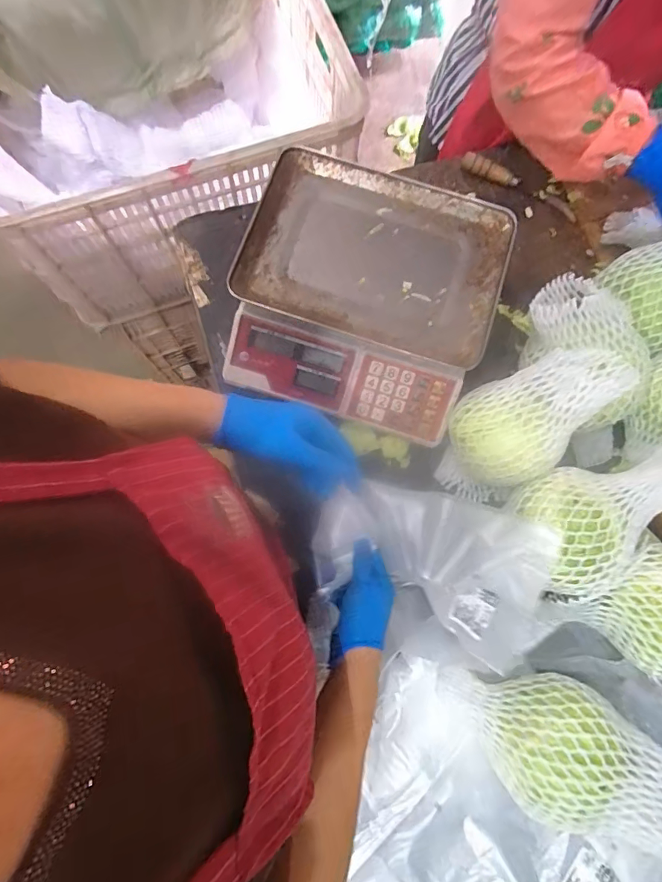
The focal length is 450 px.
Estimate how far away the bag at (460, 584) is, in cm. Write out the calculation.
Edges: (312, 539), (541, 633)
Physical span ≈ 25.3 cm
Apparent span = sqrt((541 - 312)^2 + (633 - 539)^2) = 248 px
Depth = focal length * physical span / apparent span = 450 * 25.3 / 248 = 45.9 cm
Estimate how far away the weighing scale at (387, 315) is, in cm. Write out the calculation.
Edges: (234, 260), (489, 338)
Physical span ≈ 36.1 cm
Apparent span = sqrt((489 - 234)^2 + (338 - 260)^2) = 267 px
Depth = focal length * physical span / apparent span = 450 * 36.1 / 267 = 60.8 cm
